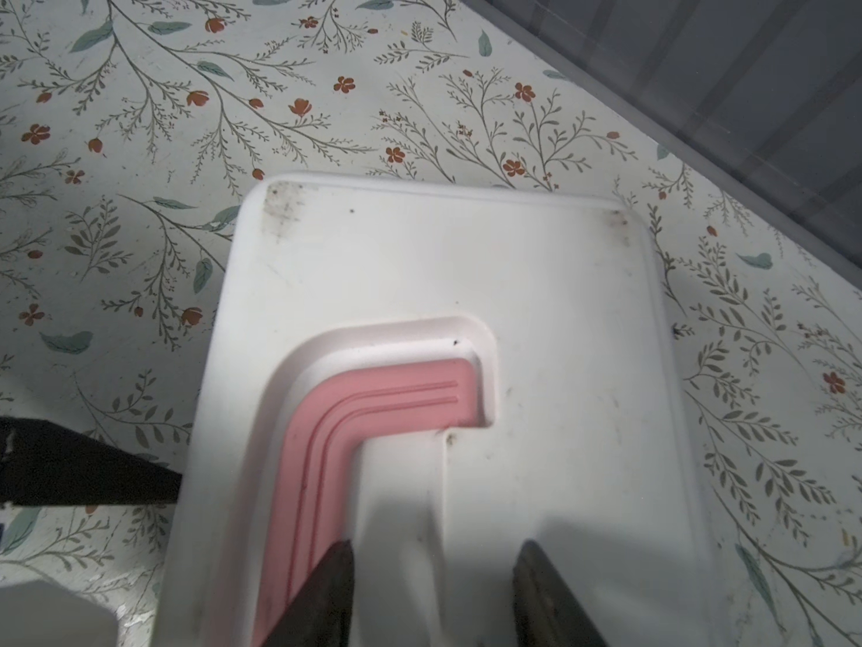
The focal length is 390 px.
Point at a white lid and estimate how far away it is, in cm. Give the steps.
Pixel: (548, 339)
Edge pixels: (192, 436), (687, 436)
Apparent size = 687 − 192 = 495 px
Real size ≈ 13.2 cm
Distance = focal length × real size / apparent size = 390 × 13.2 / 495 = 10.4 cm
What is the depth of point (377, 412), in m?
0.110
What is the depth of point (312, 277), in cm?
11.4
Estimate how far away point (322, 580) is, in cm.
7.9
